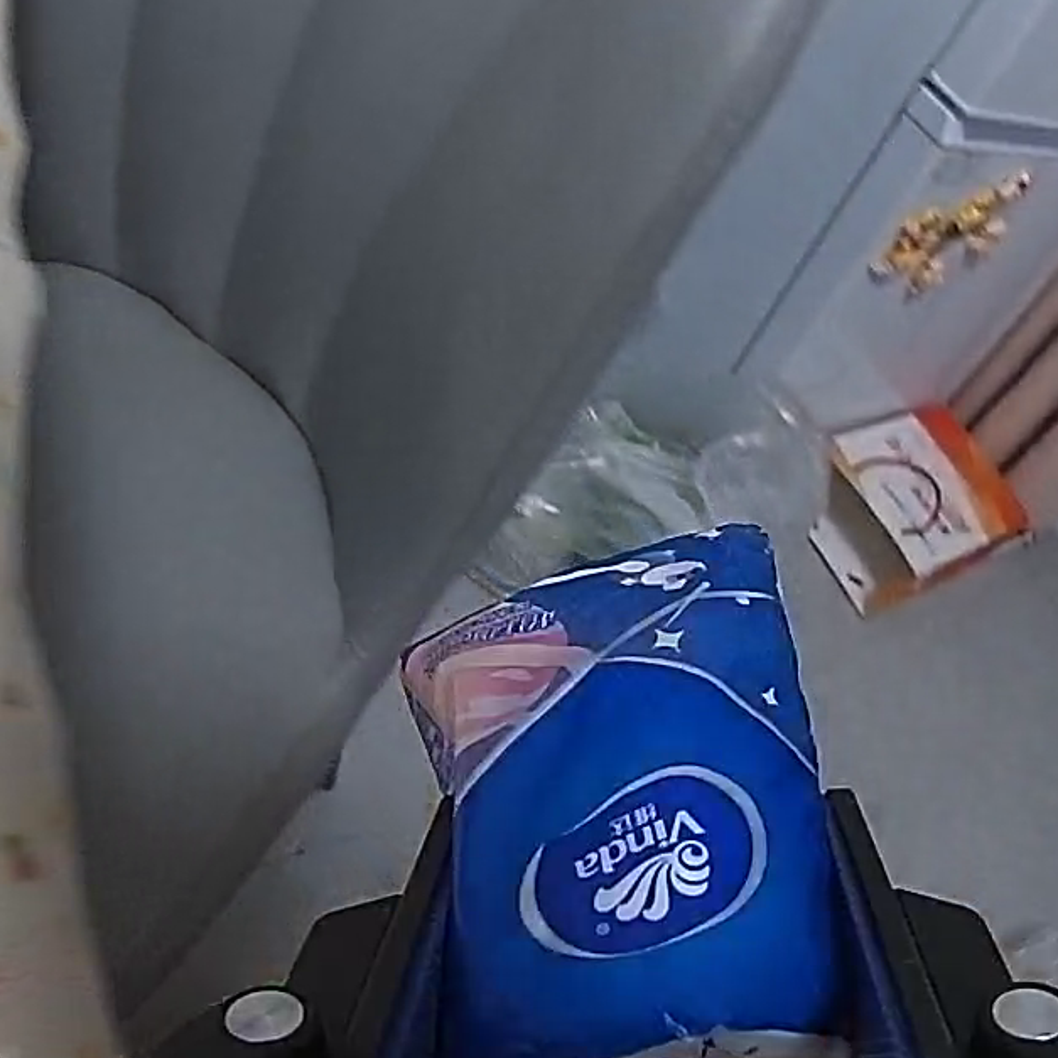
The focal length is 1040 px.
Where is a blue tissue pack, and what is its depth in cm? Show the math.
Pixel: (618, 726)
Opposite edges: (452, 862), (822, 799)
Size in the image = √((822 - 452)² + (862 - 799)²) = 375 px
Actual size ≈ 3.9 cm
Depth = focal length · actual size / size in the image = 1040 · 3.9 / 375 = 10.8 cm
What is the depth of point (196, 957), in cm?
74.3
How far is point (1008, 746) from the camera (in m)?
1.215
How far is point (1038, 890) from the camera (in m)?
1.111
